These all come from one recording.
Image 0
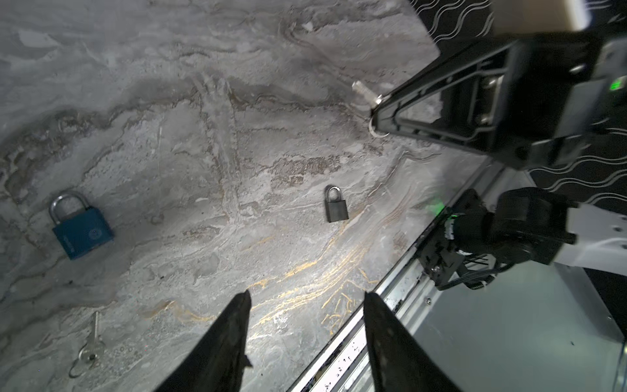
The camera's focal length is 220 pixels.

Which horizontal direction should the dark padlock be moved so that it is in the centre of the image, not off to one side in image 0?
right
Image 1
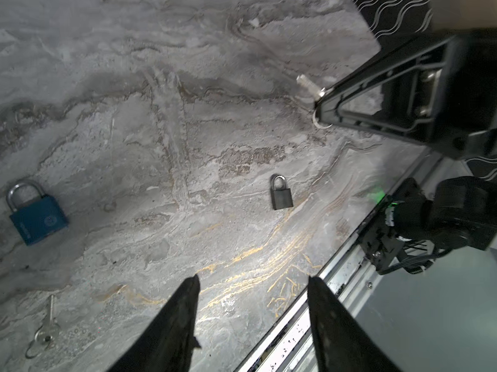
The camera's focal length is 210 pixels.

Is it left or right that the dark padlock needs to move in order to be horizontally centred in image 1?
right
